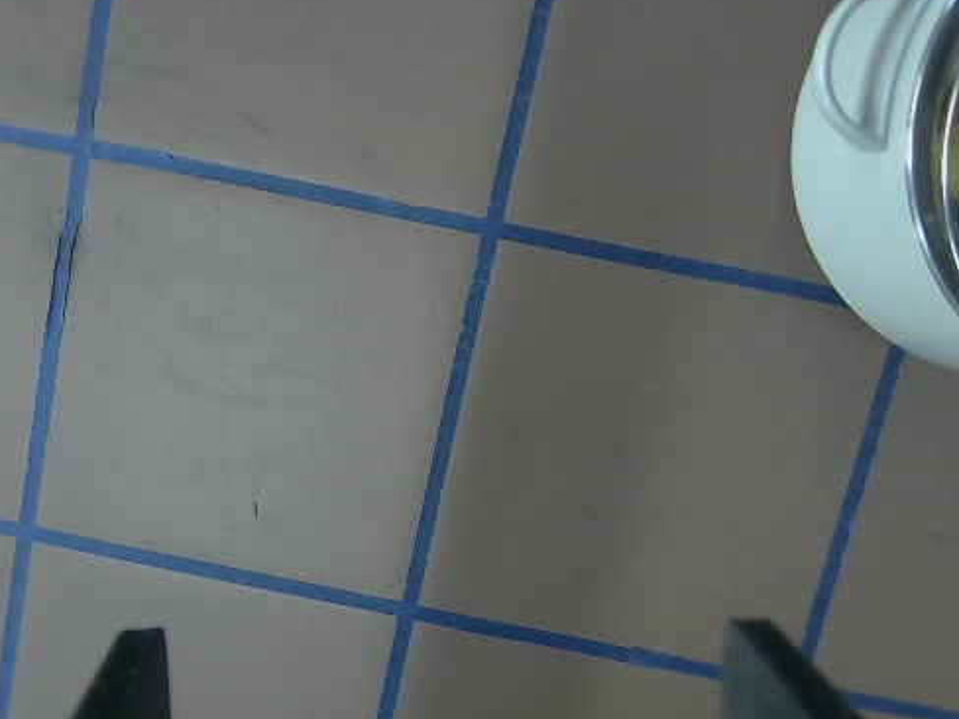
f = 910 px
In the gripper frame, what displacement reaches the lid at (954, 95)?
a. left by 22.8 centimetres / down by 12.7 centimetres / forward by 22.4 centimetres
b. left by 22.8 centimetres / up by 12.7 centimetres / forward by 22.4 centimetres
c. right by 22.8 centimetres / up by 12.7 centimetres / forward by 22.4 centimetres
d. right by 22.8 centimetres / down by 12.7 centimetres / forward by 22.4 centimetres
c.

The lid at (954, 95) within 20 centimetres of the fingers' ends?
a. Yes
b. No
b.

